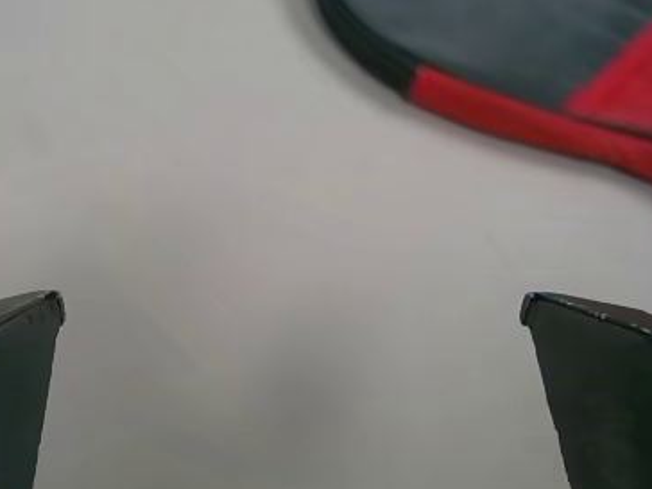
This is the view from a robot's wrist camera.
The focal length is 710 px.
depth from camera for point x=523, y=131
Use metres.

0.278 m

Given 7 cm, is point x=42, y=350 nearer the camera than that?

no

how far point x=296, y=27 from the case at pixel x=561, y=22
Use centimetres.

11.3 cm

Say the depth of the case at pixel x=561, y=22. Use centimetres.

31.4 cm

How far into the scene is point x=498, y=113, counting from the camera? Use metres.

0.277 m

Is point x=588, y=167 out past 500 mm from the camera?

no

